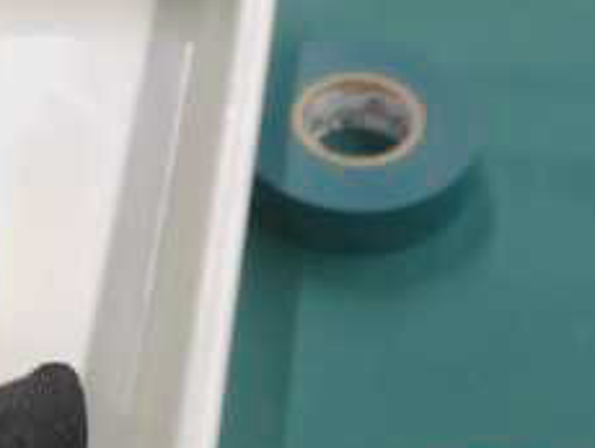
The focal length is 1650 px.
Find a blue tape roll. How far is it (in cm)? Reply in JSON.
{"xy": [381, 198], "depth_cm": 45.0}
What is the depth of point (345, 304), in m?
0.449
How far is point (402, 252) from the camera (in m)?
0.461
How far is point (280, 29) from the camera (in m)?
0.517
